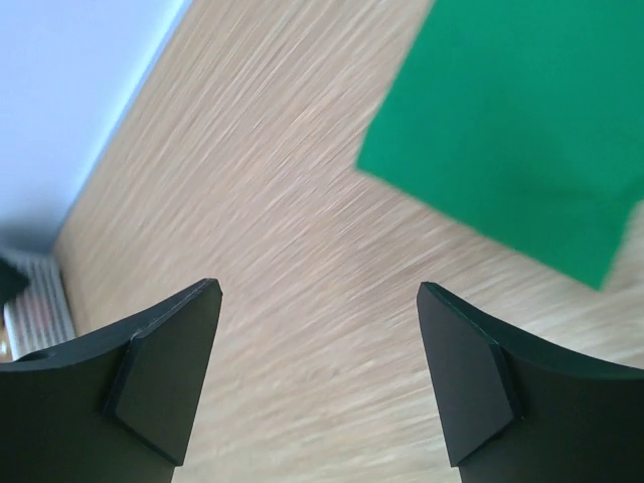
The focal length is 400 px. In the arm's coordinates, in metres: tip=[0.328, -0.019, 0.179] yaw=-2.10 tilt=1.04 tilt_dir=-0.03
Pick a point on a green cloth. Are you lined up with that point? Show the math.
Green cloth: at (508, 125)
Going straight down, the gripper lands at: (469, 264)
Offset right in the image: about 0.029 m
Offset up in the image: about 0.090 m
Image right, in the arm's axes = (cos(yaw), sin(yaw)) = (cos(-2.10), sin(-2.10)) = (-0.505, -0.863)
Image up, in the arm's axes = (-sin(yaw), cos(yaw)) = (0.863, -0.505)
Move = offset right * image right + offset up * image up = 0.029 * (-0.505, -0.863) + 0.090 * (0.863, -0.505) = (0.063, -0.070) m
New position = tip + move = (0.328, -0.019) + (0.063, -0.070) = (0.391, -0.089) m
Length of the move = sqrt(0.063^2 + (-0.070)^2) = 0.094 m
Lined up (within 0.02 m)? 0.094 >= 0.02, so no
